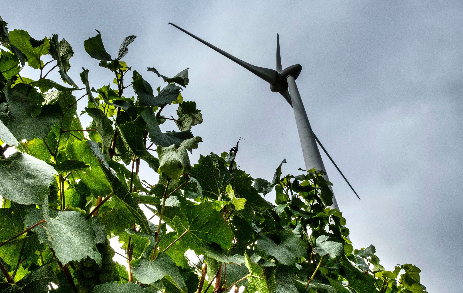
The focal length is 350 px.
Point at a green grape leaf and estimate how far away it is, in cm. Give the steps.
Pixel: (121, 190)
Edge pixels: (88, 142), (148, 232)
Apparent size = √((148 − 88)² + (232 − 142)²) = 108 px
Real size ≈ 15.0 cm
Distance from the camera = focal length × real size / apparent size = 350 × 15.0 / 108 = 48.6 cm
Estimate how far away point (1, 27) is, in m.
0.533
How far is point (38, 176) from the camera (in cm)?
43.7
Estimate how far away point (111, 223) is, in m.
0.525
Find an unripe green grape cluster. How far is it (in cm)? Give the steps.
Pixel: (94, 270)
Edge pixels: (77, 287), (115, 252)
Apparent size = √((115 − 77)² + (287 − 252)²) = 52 px
Real size ≈ 7.0 cm
Distance from the camera = focal length × real size / apparent size = 350 × 7.0 / 52 = 47.1 cm
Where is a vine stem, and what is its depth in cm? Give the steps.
Pixel: (160, 217)
Edge pixels: (153, 259), (168, 177)
Apparent size = √((168 − 153)² + (259 − 177)²) = 83 px
Real size ≈ 11.8 cm
Distance from the camera = focal length × real size / apparent size = 350 × 11.8 / 83 = 49.8 cm
